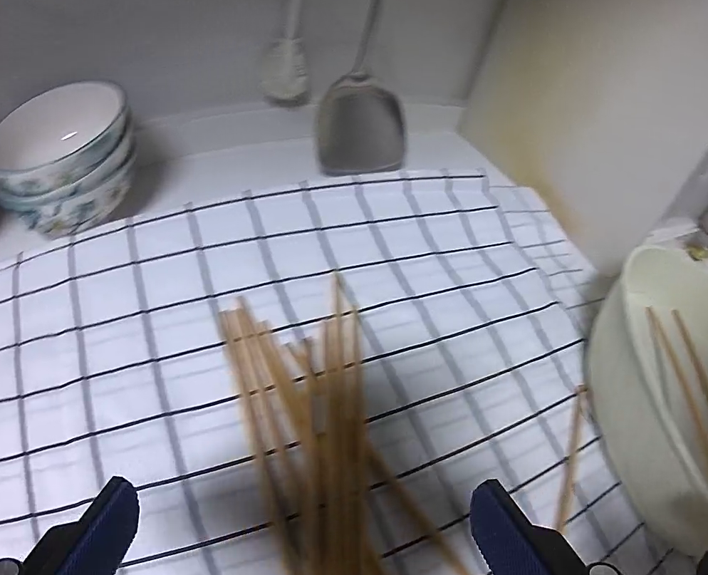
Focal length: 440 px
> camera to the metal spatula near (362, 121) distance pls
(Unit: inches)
14.9 in
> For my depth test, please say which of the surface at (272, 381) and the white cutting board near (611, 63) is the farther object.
The white cutting board near (611, 63)
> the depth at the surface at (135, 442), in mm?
213 mm
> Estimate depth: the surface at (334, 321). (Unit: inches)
11.8 in
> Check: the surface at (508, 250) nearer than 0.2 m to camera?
No
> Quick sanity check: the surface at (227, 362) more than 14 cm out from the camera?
Yes
